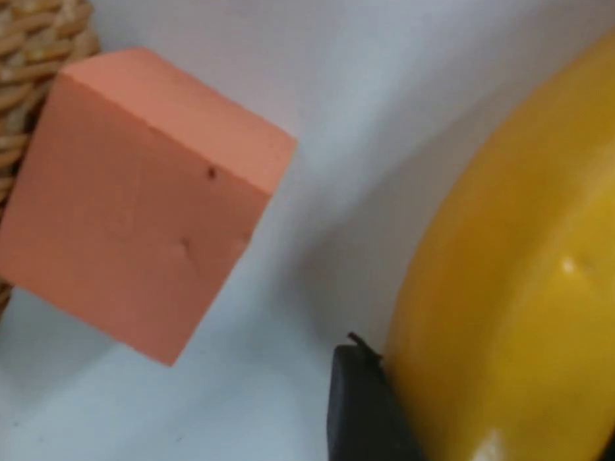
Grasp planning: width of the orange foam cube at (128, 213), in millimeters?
Close to 32 millimeters.
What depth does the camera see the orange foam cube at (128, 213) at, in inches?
The depth is 3.2 inches.
